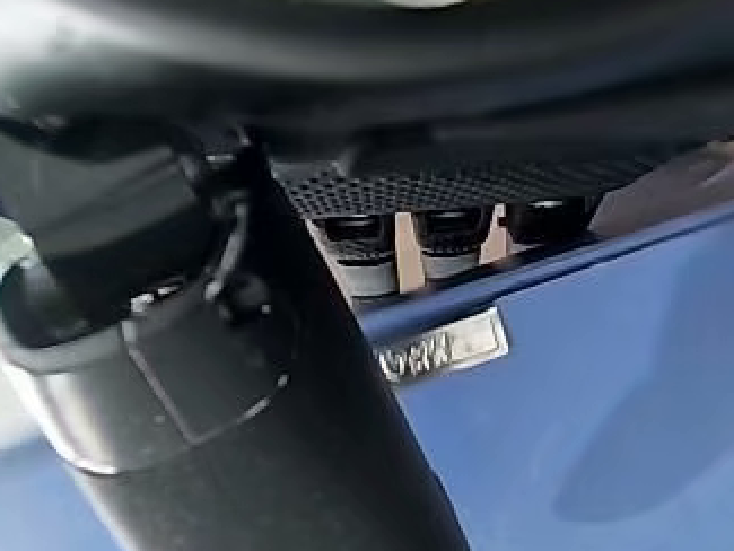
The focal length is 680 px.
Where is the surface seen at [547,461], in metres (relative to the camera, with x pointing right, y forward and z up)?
(0.033, 0.122, -0.034)

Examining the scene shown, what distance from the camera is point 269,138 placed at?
60 millimetres

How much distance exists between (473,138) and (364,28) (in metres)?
0.01

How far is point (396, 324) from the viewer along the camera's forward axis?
0.12m

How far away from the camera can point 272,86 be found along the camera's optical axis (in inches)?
2.10

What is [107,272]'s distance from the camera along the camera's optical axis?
0.06 meters

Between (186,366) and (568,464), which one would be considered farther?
(568,464)

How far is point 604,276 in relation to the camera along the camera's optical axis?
0.378 feet

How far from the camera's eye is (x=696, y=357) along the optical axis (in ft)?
0.39

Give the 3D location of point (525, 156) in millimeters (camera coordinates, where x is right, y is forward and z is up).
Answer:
(14, 64, 10)

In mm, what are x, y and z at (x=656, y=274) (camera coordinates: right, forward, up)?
(48, 115, 0)

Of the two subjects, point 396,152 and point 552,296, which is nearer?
point 396,152

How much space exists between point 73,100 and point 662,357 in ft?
0.33

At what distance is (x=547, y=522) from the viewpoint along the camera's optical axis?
0.410ft

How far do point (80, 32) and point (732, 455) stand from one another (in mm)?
124

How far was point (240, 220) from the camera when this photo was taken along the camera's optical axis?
59mm

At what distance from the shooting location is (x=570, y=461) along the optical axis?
0.401 feet

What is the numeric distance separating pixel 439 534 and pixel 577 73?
4.6 centimetres

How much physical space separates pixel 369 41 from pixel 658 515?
0.11m

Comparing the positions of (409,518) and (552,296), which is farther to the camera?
(552,296)
